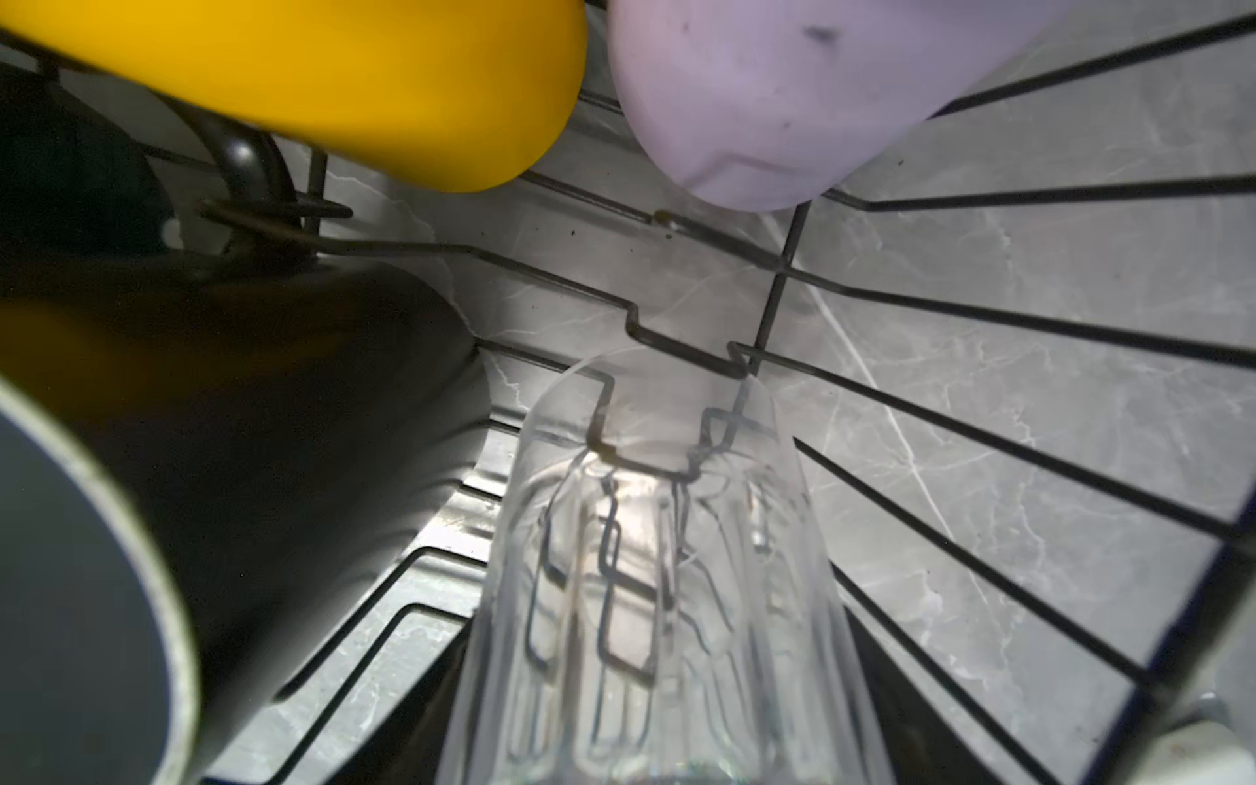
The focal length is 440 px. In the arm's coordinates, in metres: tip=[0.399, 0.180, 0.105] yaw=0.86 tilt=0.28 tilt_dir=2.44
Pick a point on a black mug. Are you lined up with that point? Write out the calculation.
Black mug: pixel (272, 442)
Where the gripper would land: (652, 467)
Offset right in the picture ≈ -0.056 m
Offset up in the picture ≈ 0.047 m
Picture right, in the arm's axes = (cos(yaw), sin(yaw)) = (cos(0.86), sin(0.86)) = (0.652, 0.758)
Picture up, in the arm's axes = (-sin(yaw), cos(yaw)) = (-0.758, 0.652)
Move = offset right × picture right + offset up × picture up = -0.056 × (0.652, 0.758) + 0.047 × (-0.758, 0.652) = (-0.072, -0.012) m
New position = tip + move = (0.399, 0.180) + (-0.072, -0.012) = (0.327, 0.168) m
Length of the move = √((-0.072)² + (-0.012)²) = 0.073 m
Lined up (within 0.02 m)? 0.073 ≥ 0.02, so no
